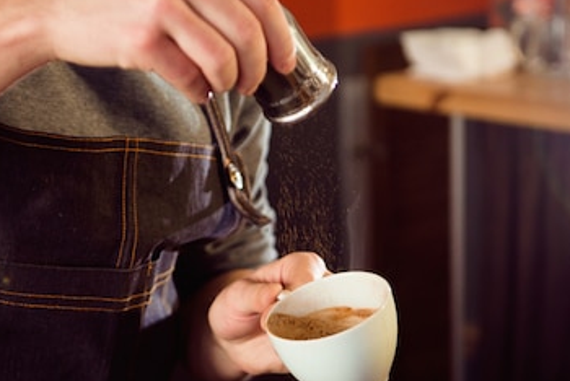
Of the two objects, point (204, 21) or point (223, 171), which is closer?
point (204, 21)

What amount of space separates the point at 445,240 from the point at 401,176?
25 cm

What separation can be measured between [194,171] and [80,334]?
0.23 metres

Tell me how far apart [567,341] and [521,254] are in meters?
0.25

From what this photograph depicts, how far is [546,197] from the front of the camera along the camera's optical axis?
278 centimetres

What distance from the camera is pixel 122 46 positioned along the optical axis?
32.4 inches

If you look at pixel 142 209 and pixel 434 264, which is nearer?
pixel 142 209

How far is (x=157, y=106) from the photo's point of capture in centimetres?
128

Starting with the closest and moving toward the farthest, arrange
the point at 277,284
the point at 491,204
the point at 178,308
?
the point at 277,284
the point at 178,308
the point at 491,204

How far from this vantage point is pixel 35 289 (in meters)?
1.19

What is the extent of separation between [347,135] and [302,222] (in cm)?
207

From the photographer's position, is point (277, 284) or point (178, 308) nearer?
point (277, 284)

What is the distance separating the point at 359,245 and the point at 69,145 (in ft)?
1.16

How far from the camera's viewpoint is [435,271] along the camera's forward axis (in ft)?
10.3

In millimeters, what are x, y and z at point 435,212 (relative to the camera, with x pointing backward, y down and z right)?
(-3141, 62, 418)

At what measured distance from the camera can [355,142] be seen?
3225mm

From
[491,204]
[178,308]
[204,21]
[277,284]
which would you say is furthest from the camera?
[491,204]

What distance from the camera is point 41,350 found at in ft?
4.00

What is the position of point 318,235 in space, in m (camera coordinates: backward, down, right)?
(-1.10, 0.04, 0.03)

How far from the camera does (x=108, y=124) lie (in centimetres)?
124

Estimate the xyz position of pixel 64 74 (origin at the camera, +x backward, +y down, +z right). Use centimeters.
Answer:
(-123, -13, -24)

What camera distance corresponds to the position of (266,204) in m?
1.51

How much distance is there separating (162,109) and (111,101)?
6cm
